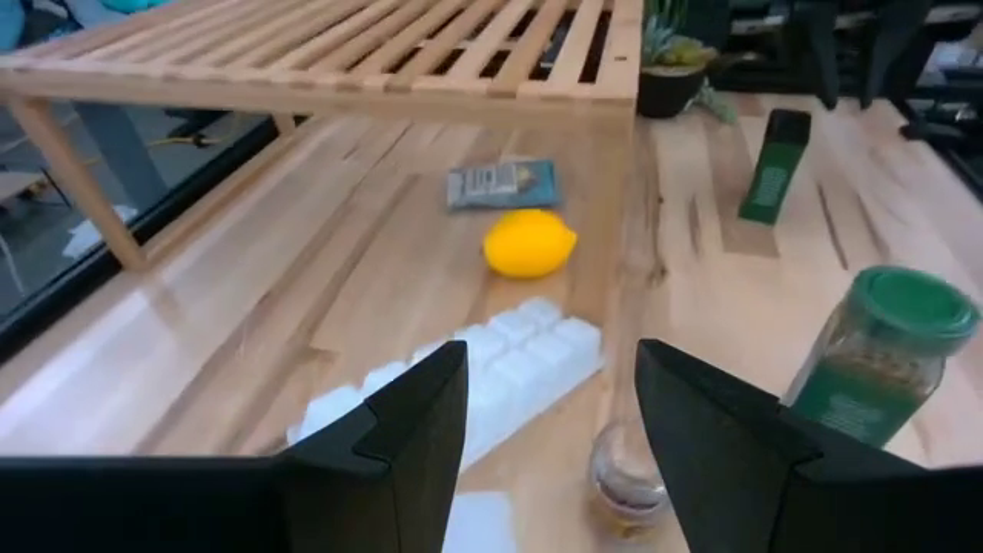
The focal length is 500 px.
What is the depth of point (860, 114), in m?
0.628
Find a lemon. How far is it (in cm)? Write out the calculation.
Pixel: (530, 240)
Edge pixels: (530, 209), (530, 277)
Size in pixels = 277 - 209 = 68 px
True size ~ 5.0 cm
Distance = focal length * true size / size in pixels = 500 * 5.0 / 68 = 36.8 cm
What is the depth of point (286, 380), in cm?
30.7
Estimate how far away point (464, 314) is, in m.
0.351
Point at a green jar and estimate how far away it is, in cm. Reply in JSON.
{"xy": [902, 321], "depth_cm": 18.6}
